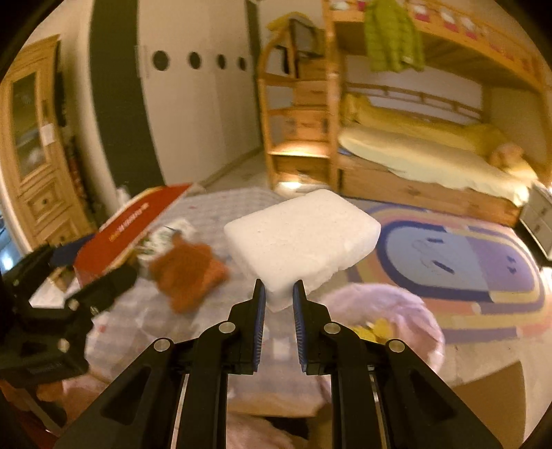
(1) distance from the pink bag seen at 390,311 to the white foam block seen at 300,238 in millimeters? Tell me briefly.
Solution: It comes to 417 mm.
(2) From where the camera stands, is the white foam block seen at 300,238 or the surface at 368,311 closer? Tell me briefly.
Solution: the white foam block seen at 300,238
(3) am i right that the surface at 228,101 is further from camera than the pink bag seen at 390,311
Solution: Yes.
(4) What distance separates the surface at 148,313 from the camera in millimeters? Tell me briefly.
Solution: Approximately 238 mm.
